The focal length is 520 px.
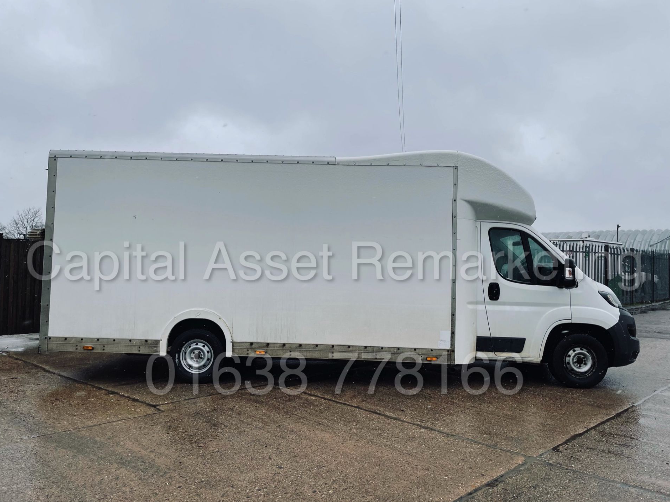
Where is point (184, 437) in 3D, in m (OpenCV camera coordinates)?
(-1.44, 1.78, 4.91)

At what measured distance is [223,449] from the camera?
184 inches

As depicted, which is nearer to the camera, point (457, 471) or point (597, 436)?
point (457, 471)

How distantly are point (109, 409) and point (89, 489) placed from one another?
206cm

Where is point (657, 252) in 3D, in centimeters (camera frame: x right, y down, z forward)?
(1393, 8, 2224)

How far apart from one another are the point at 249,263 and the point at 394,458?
307 centimetres

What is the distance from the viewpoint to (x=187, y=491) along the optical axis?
12.6 ft

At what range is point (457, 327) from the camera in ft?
21.2

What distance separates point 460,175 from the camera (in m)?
6.54

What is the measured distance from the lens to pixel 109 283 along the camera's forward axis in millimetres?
6596

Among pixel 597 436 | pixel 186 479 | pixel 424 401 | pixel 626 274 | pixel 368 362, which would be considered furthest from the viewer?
pixel 626 274

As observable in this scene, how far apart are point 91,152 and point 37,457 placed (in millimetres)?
3846

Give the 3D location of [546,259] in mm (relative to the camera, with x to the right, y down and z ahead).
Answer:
(2785, 109, 6779)

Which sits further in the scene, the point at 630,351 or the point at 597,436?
the point at 630,351

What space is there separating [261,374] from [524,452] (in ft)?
13.2

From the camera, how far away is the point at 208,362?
22.1 ft

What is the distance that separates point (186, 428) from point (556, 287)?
4795mm

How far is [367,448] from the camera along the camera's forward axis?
15.6 feet

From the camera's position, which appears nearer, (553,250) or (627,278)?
(553,250)

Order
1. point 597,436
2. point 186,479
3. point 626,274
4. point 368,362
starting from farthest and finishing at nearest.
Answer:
point 626,274, point 368,362, point 597,436, point 186,479

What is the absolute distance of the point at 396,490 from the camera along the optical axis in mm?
3916

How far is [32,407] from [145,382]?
1481mm

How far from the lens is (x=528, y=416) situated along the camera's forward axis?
19.1 feet
